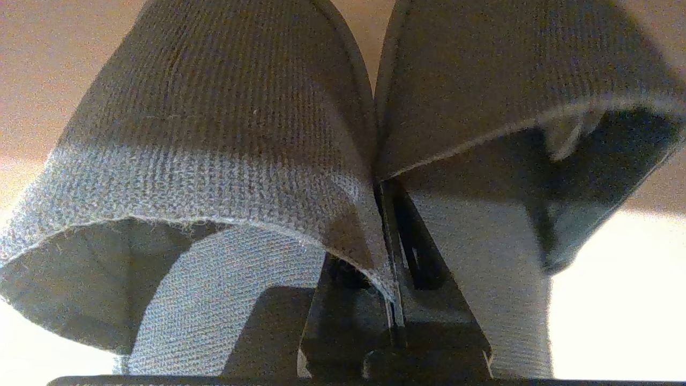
[request] Tell me the distance from the viewpoint to the spot at [39, 46].
a) 356 mm
b) 199 mm
[reply] b
[request] Find the distance between the spot at [363, 26] and the camera.
a) 292 mm
b) 126 mm
c) 192 mm
d) 83 mm
[reply] c
[request] Distance of the spot at [31, 125] from camera < 78 mm?
a) No
b) Yes
[reply] a
[request] closest to cam between the spot at [664, 307] and the spot at [46, 95]?
a) the spot at [664, 307]
b) the spot at [46, 95]
[reply] a
[request] Work out how far the spot at [633, 228] is from the camera's viewpoint.
a) 169 mm
b) 73 mm
c) 111 mm
d) 257 mm
[reply] a
[request] What's the depth of the spot at [12, 90] in this frame?
a) 121 mm
b) 194 mm
[reply] b
[request] Can you estimate how far the spot at [12, 90] is from the spot at [664, 307]?
a) 166 mm
b) 361 mm
[reply] b
